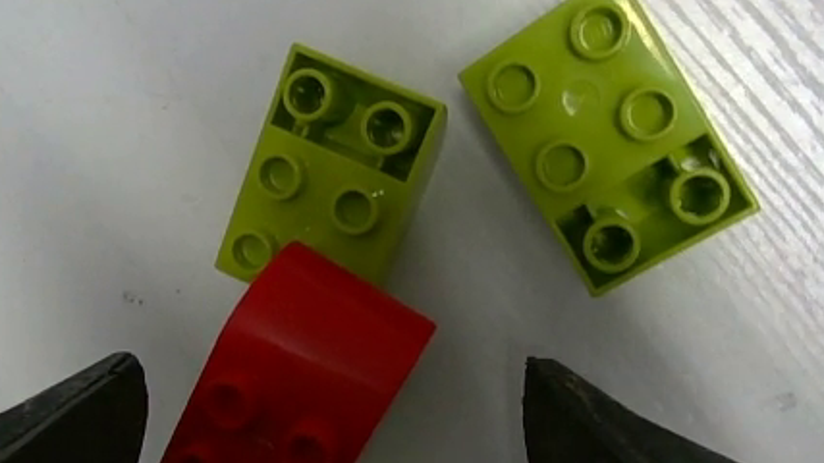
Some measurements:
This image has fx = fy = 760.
Is it wrong to say the green lego near <606, 136> isn't to the left of the red lego near <315, 354>?
Answer:
no
If the green lego near <606, 136> were removed, would the number of items to the left of the gripper, from the camera's view, go down?
Answer:
no
Which is safer from a crop that removes the bottom part of the photo, the green lego near <606, 136> or the red lego near <315, 354>?
Answer:
the green lego
